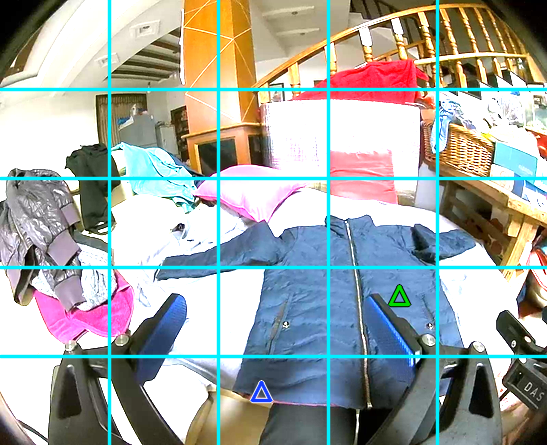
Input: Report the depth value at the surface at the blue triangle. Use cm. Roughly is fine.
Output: 26cm
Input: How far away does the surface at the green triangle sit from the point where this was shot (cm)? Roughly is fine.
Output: 40cm
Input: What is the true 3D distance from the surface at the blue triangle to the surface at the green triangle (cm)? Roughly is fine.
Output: 35cm
